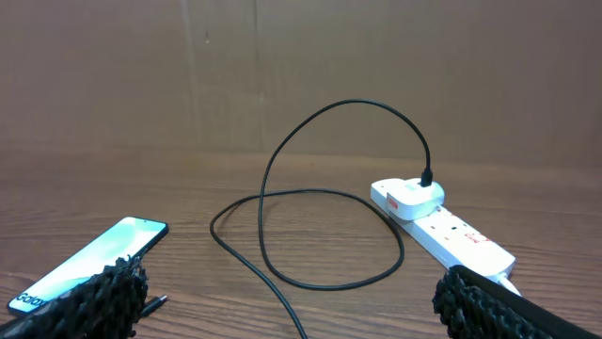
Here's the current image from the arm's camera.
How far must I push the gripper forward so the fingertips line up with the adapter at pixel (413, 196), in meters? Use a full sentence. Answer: The gripper's remaining advance to be level with the adapter at pixel (413, 196) is 0.261 m.
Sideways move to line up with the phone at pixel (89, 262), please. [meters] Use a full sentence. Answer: Lining my fingers up with the phone at pixel (89, 262) takes a sideways move of 0.243 m to the left.
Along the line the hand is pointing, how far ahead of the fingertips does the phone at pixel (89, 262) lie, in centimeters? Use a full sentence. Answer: Measured along the approach axis, the fingertips are short of the phone at pixel (89, 262) by 20.0 cm.
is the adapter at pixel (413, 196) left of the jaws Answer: No.
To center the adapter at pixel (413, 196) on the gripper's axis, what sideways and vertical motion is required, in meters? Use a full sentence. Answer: In the tool frame, pointing the fingers straight at the adapter at pixel (413, 196) calls for a shift of 0.142 m to the right and 0.118 m down.
